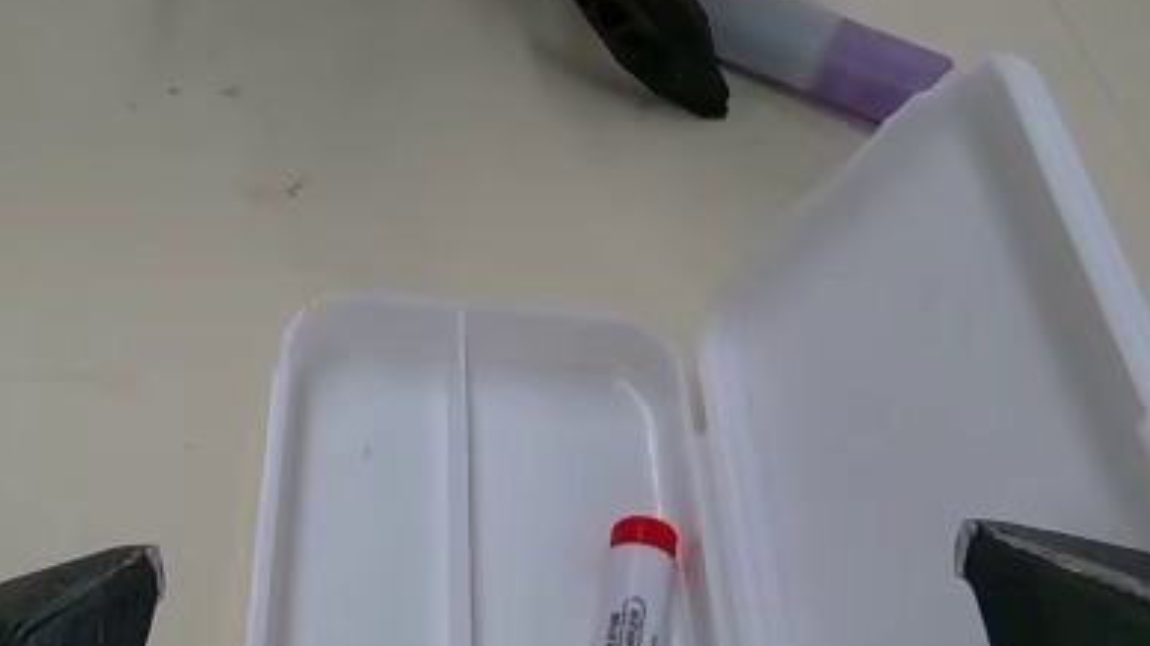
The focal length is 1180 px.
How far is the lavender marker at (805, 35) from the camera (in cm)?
33.3
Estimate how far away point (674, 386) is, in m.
0.259
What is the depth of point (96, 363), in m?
0.248
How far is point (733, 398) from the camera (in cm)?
24.1
